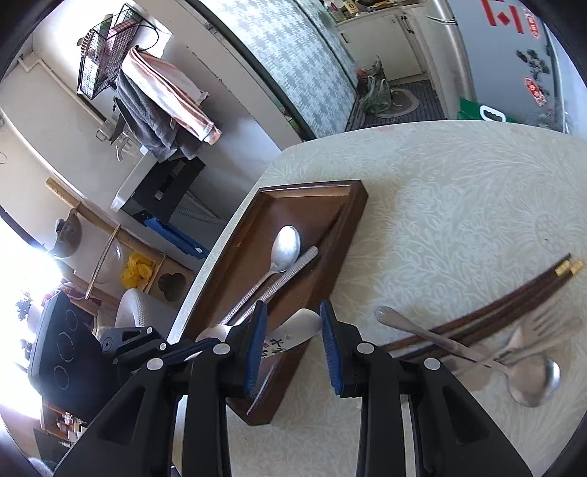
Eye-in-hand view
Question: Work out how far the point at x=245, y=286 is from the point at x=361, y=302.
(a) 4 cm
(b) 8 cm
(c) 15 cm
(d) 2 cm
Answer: c

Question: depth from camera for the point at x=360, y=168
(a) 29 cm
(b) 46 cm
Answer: a

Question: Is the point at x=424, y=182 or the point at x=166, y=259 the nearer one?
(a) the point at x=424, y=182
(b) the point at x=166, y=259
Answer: a

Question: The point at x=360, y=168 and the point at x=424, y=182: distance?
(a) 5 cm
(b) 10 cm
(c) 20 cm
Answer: b

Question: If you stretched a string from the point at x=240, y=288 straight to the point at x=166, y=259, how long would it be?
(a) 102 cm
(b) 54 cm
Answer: a

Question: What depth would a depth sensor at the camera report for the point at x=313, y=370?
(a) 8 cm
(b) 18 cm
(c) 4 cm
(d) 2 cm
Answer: b

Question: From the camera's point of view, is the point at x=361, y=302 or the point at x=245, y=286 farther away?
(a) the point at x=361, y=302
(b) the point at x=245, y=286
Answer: b

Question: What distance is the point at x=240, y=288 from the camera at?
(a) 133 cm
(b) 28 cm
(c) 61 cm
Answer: b

